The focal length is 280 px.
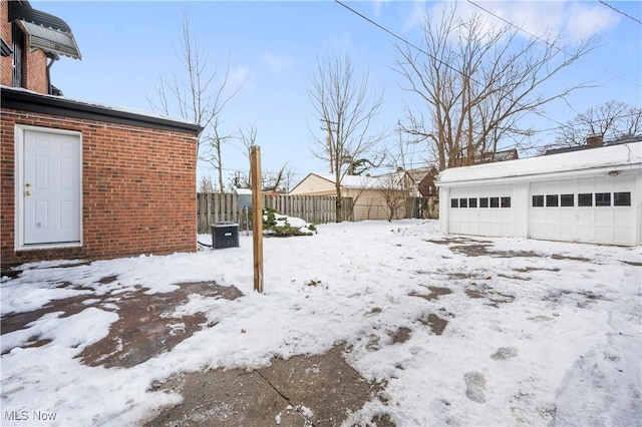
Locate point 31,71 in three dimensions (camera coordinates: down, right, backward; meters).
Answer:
(-3.97, -8.10, -7.80)

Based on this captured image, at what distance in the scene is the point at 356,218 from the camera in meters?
21.3

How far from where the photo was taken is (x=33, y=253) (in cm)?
473

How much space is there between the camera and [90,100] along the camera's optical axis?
539 centimetres

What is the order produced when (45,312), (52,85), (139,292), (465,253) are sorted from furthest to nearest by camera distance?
(52,85) > (465,253) > (139,292) > (45,312)

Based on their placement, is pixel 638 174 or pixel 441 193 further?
pixel 441 193

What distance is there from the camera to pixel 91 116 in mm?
5199

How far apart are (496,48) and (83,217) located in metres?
20.2

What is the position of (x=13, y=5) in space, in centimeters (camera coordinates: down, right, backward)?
(-473, -699, -634)

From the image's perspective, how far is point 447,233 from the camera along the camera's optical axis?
1202cm

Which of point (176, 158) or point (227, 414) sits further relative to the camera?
point (176, 158)

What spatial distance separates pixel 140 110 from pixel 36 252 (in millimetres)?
3172

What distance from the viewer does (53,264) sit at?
15.6 feet

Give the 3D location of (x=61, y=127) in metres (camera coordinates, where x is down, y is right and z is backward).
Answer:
(-1.53, -4.63, -4.97)

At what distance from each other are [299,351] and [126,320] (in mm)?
1870

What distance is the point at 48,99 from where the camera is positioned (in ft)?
15.7

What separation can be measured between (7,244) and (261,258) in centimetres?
437

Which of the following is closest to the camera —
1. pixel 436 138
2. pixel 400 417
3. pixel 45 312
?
pixel 400 417

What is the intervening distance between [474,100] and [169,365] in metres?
19.1

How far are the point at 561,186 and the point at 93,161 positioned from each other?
41.0 ft

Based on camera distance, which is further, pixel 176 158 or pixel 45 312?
pixel 176 158

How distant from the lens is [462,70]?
54.2 ft

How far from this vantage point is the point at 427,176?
99.9 feet
